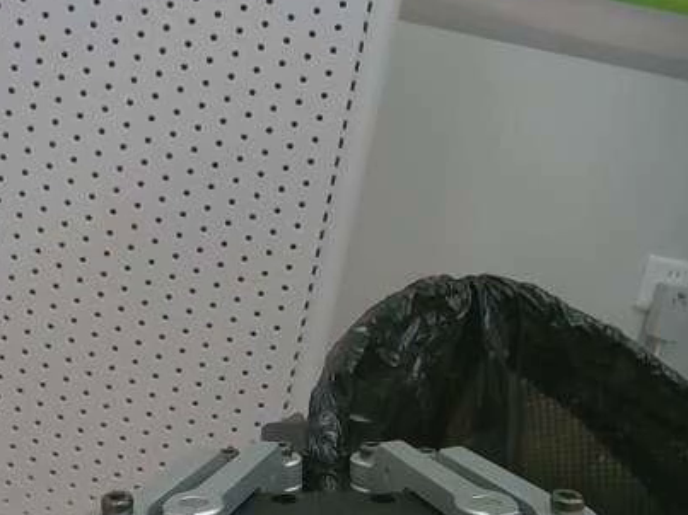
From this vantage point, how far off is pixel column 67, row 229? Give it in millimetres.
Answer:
Looks like 474mm.
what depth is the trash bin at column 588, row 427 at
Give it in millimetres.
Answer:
308mm or so.
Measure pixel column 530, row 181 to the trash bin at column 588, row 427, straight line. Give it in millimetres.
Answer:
739mm
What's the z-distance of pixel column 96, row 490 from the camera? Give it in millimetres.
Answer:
Pixel column 96, row 490 sits about 504mm away.
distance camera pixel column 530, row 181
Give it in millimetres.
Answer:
I'd say 1005mm.
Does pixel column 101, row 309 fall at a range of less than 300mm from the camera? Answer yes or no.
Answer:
No
